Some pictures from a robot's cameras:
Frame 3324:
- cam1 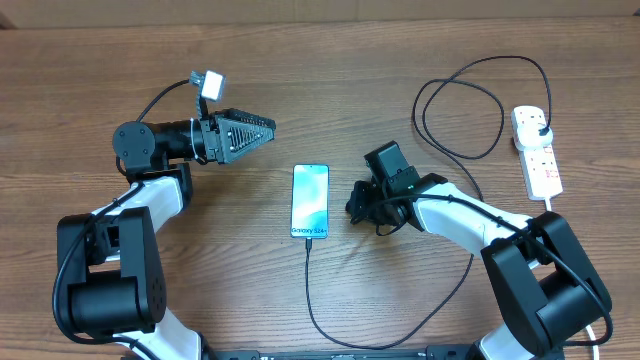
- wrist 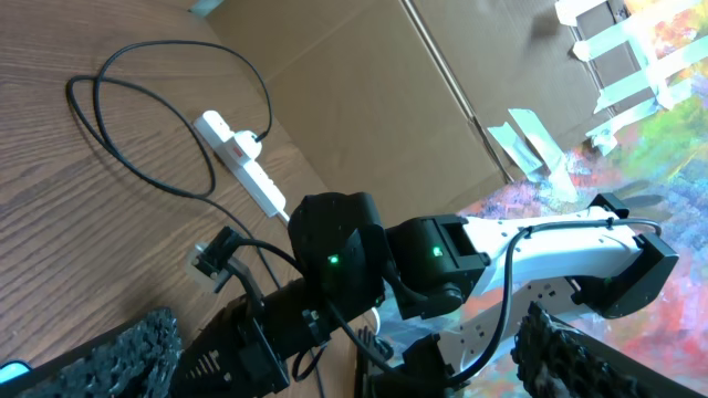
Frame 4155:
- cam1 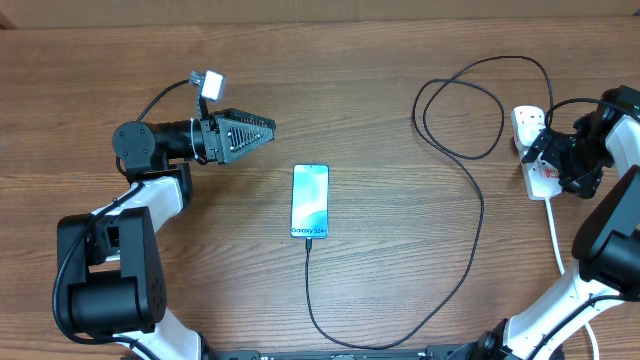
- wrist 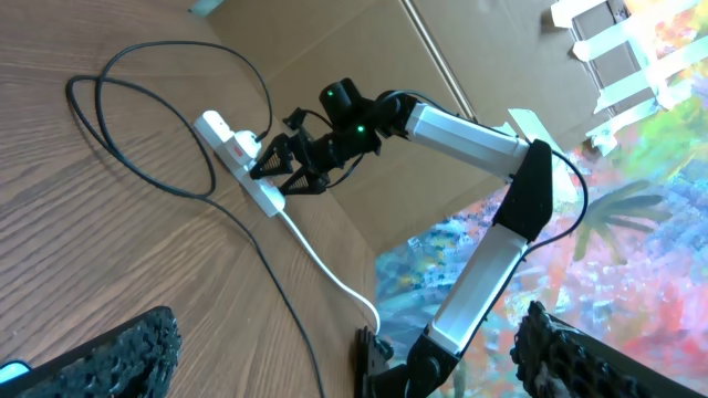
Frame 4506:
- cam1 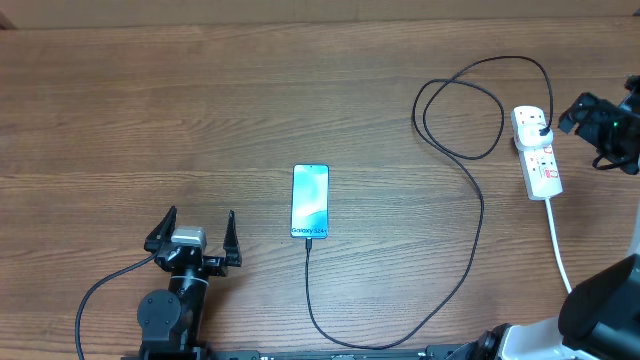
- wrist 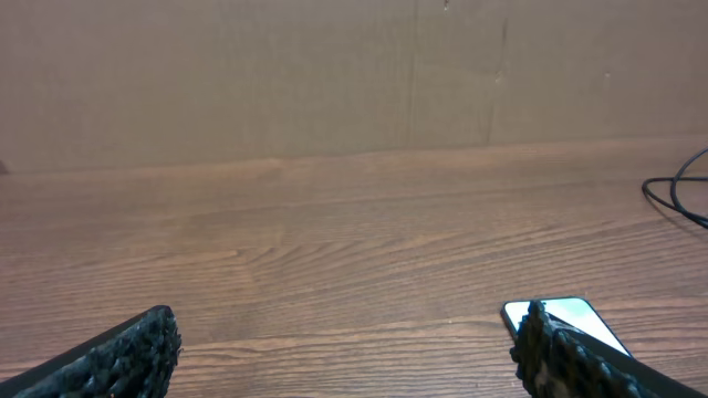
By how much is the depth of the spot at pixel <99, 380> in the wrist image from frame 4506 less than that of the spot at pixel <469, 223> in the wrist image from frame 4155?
1005 millimetres
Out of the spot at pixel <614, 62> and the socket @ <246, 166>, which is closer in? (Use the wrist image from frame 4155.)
The socket @ <246, 166>
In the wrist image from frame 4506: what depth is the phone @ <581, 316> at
291 millimetres
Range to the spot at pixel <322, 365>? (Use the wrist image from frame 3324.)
530 millimetres
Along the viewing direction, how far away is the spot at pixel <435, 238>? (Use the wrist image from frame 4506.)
406 millimetres
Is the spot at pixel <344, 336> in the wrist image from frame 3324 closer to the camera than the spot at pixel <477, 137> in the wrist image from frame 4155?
No
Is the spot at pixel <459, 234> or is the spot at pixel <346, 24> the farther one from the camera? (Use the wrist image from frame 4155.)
The spot at pixel <459, 234>
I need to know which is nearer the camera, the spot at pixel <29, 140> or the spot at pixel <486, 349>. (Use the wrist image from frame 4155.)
The spot at pixel <29, 140>
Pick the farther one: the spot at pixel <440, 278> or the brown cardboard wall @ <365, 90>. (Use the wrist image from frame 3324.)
The brown cardboard wall @ <365, 90>
